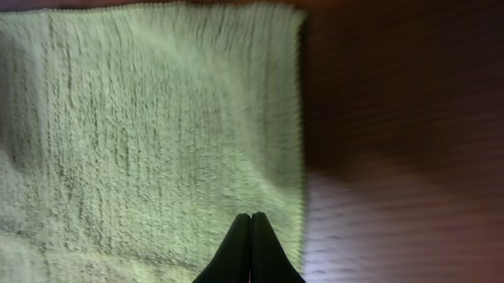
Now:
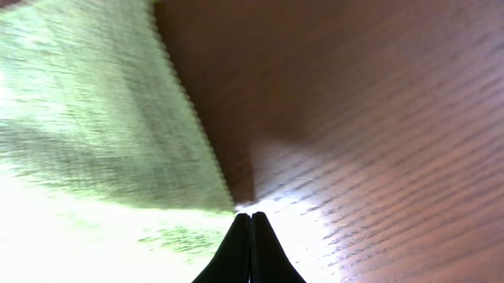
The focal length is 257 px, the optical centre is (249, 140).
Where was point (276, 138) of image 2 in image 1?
[376, 153]
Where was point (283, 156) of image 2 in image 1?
[377, 172]
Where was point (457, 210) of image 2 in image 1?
out of view
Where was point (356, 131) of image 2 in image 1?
[459, 172]
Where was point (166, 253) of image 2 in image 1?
hidden
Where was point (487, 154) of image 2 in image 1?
out of view
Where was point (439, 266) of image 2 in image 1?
out of view
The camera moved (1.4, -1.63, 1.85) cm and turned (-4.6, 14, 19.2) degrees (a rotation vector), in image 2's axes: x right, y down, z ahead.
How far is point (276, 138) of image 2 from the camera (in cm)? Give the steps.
Same point in image 1: (376, 153)
Lens distortion: small
With the camera's turn undone = (376, 153) rotated by (4.6, -14, -19.2) degrees = (301, 103)
Disparity in y = 103 − 138 = -35 px
Pixels from centre = 103 − 140 = -37 px
Depth = (focal length × move down − pixels from centre × move ahead) ÷ disparity = (257 × (-1.63) − (-37) × 1.85) ÷ (-35) = (-418.91 − (-68.45)) ÷ (-35) = -350.46 ÷ (-35) = 10.0 cm
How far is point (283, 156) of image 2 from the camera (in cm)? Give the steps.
Same point in image 1: (377, 172)
Lens distortion: small
With the camera's turn undone = (377, 172) rotated by (4.6, -14, -19.2) degrees = (307, 120)
Disparity in y = 120 − 156 = -36 px
Pixels from centre = 120 − 140 = -20 px
Depth = (focal length × move down − pixels from centre × move ahead) ÷ disparity = (257 × (-1.63) − (-20) × 1.85) ÷ (-36) = (-418.91 − (-37)) ÷ (-36) = -381.91 ÷ (-36) = 10.6 cm
